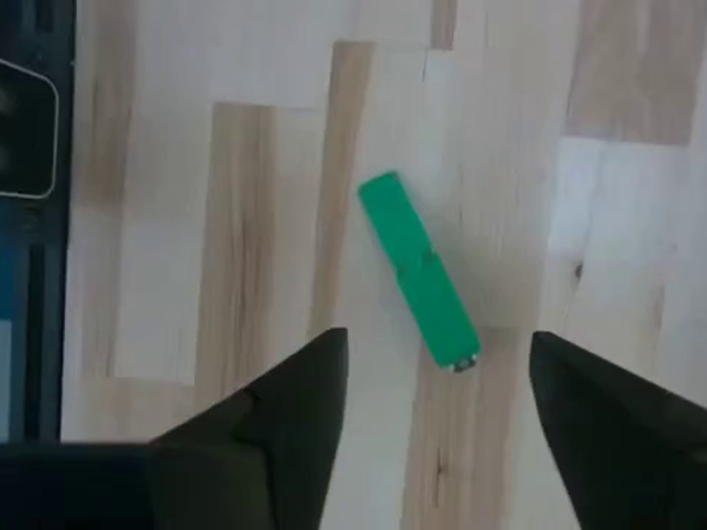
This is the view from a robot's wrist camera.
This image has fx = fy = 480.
* **viewer distance to the stapler at (419, 289):** 0.171 metres
* **point (11, 83) observed depth:** 0.168 metres
* **depth to point (504, 251):** 0.178 metres
* **depth to point (454, 237):** 0.180 metres
* **distance camera to point (161, 348):** 0.198 metres
* **point (259, 83) depth estimate:** 0.184 metres
